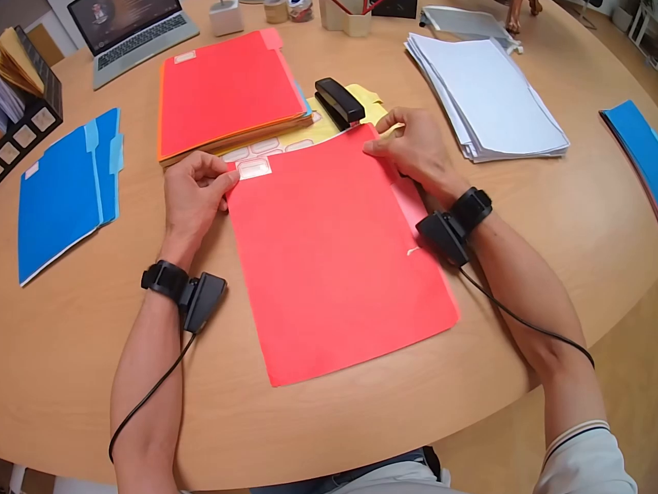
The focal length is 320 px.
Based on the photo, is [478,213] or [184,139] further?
[184,139]

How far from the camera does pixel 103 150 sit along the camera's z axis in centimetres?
45.3

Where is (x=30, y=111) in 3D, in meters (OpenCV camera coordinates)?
(-0.670, -0.306, 0.425)

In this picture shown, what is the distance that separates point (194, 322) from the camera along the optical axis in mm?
319

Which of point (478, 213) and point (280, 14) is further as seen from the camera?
point (280, 14)

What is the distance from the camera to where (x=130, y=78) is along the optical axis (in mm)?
536

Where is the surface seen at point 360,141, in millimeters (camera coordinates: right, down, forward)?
(47, -147, 429)

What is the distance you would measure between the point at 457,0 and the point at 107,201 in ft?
3.364

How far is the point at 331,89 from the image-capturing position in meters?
0.436

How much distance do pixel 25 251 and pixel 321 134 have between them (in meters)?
0.564

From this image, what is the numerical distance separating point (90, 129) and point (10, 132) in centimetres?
25.2

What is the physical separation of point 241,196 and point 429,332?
0.289 metres

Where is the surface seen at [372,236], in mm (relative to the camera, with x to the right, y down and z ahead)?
(53, -13, 381)

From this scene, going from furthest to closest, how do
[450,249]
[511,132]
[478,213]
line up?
[511,132], [450,249], [478,213]

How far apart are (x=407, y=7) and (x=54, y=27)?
7.186 feet

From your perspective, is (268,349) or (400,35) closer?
(268,349)

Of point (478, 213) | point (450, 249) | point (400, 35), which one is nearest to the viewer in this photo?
point (478, 213)

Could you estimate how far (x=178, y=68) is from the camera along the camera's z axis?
1.602ft

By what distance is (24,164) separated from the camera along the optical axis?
1.483ft

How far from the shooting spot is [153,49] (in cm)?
56.8

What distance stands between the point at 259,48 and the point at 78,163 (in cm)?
41.1

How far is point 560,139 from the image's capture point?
400 mm

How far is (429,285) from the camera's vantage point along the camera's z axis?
0.356 metres
